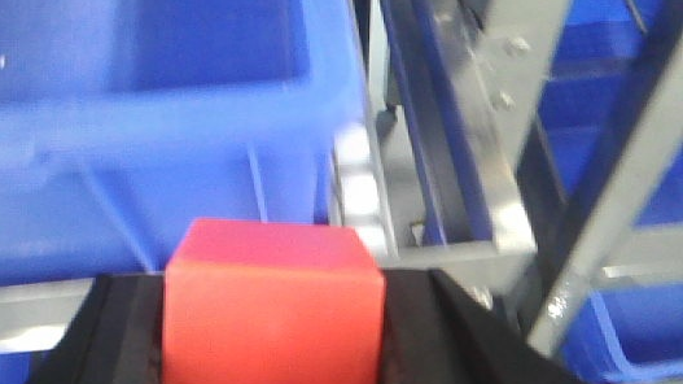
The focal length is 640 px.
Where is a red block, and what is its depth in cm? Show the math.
Position in the image: (275, 305)
Edge pixels: (163, 345), (378, 353)
Apparent span = √((378 - 163)² + (353 - 345)²) = 215 px
Real span ≈ 3.2 cm
Depth = focal length × real span / apparent span = 640 × 3.2 / 215 = 9.5 cm
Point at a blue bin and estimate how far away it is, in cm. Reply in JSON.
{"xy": [105, 47], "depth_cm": 47.1}
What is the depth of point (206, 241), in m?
0.107
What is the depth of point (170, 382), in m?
0.098
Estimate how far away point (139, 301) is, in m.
0.099
